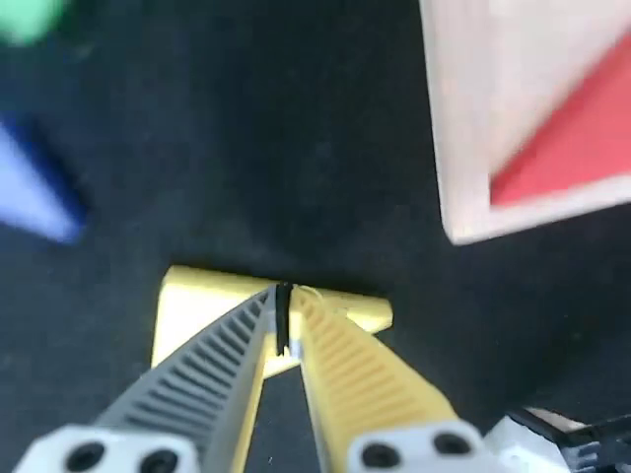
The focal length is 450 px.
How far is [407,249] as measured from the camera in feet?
0.43

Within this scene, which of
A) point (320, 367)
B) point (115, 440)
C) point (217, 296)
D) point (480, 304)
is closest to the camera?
point (115, 440)

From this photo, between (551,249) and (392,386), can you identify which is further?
(551,249)

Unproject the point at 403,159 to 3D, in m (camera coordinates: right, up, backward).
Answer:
(0.024, 0.018, -0.111)

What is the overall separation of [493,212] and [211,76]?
0.08 m

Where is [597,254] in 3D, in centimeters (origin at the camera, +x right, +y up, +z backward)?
(9.1, -0.7, -14.0)

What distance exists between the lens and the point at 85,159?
0.10 meters

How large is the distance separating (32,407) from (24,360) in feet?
0.09

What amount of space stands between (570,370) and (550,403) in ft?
0.08

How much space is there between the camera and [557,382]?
7.26 inches

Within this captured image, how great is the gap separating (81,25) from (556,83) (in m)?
0.10

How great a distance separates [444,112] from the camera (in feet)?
0.33

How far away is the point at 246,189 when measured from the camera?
11.1 centimetres

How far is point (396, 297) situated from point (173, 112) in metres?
0.09

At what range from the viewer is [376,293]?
0.14 metres

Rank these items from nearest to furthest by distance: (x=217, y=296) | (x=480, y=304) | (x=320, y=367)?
(x=320, y=367) < (x=217, y=296) < (x=480, y=304)

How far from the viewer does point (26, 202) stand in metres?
0.10

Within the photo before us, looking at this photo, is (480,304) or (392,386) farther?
(480,304)

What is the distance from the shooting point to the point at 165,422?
79 millimetres

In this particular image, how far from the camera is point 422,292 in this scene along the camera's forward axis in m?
0.14

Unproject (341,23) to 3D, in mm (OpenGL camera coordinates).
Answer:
(7, 41, -89)

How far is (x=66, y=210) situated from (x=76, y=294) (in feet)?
0.11

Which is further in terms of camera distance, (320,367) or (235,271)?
(235,271)
